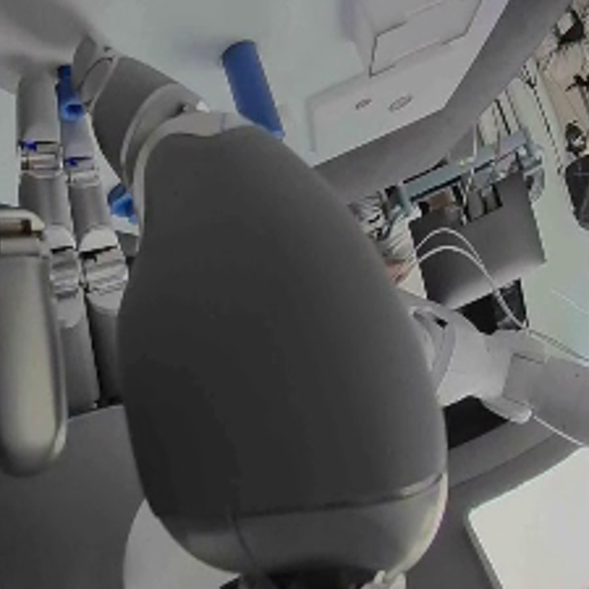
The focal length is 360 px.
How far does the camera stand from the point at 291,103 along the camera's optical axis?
229mm

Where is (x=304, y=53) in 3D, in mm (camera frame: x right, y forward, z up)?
(11, 179, 104)

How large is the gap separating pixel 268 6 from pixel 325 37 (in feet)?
0.169

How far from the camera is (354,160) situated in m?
0.453

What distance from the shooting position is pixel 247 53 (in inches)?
5.20

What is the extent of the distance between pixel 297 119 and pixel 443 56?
11.8 centimetres

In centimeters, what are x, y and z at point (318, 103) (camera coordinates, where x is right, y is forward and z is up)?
(2.1, 23.7, 10.5)

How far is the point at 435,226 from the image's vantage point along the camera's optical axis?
1.606 m

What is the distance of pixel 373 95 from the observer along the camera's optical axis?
25.2 centimetres

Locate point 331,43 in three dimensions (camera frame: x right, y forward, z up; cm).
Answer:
(2.7, 18.0, 10.9)

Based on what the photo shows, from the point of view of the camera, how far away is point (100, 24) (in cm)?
9.4

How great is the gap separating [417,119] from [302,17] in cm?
28.4

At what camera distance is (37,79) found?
91 millimetres

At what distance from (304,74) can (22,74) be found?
0.527 ft

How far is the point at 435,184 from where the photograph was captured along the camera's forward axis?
1.432 m

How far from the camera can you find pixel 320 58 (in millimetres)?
192
